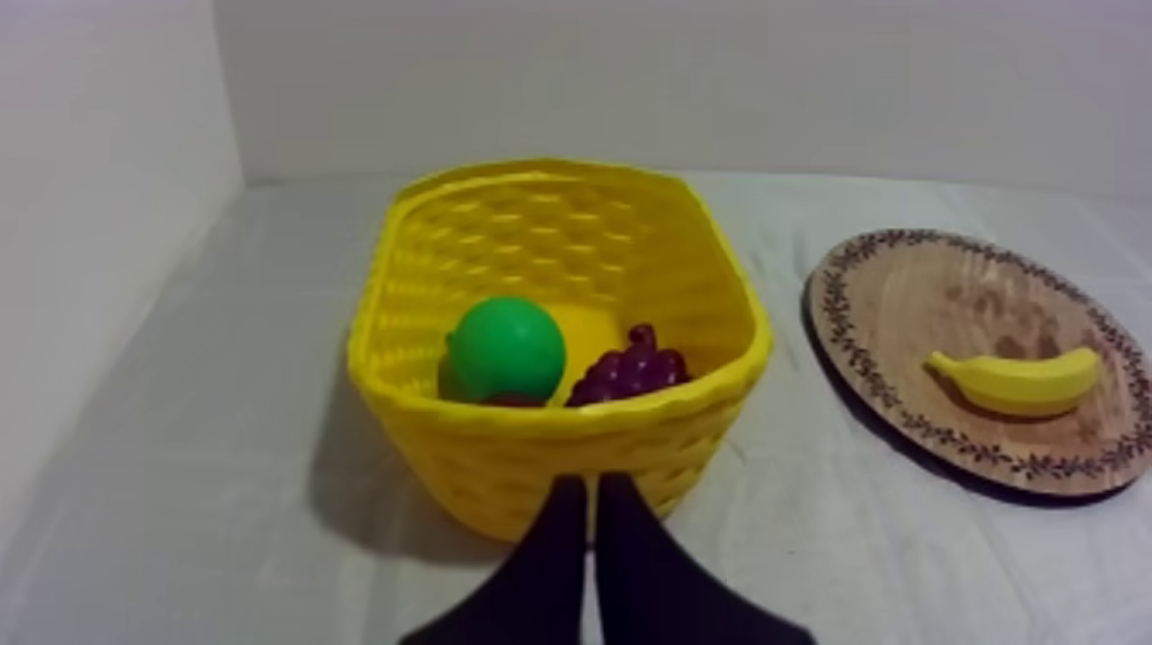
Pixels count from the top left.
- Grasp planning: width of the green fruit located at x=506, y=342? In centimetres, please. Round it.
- The estimated width of the green fruit located at x=506, y=342 is 7 cm.
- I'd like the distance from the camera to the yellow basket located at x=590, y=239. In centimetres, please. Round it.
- The yellow basket located at x=590, y=239 sits 45 cm from the camera.
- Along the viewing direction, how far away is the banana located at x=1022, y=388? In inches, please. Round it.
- The banana located at x=1022, y=388 sits 15 in from the camera.
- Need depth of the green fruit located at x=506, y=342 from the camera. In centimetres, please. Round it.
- The estimated depth of the green fruit located at x=506, y=342 from the camera is 36 cm.
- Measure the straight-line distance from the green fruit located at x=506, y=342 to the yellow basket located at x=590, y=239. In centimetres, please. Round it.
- The real-world distance between the green fruit located at x=506, y=342 and the yellow basket located at x=590, y=239 is approximately 12 cm.
